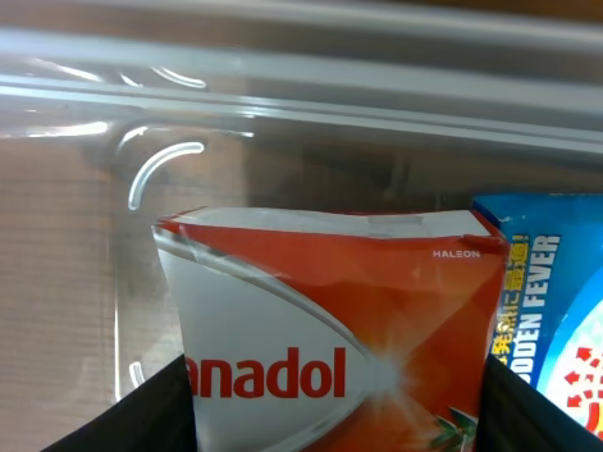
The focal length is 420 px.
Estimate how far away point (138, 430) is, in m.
0.066
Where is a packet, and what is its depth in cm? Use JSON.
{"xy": [336, 302], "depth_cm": 7.3}
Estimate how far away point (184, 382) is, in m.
0.082
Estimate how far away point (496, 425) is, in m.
0.081
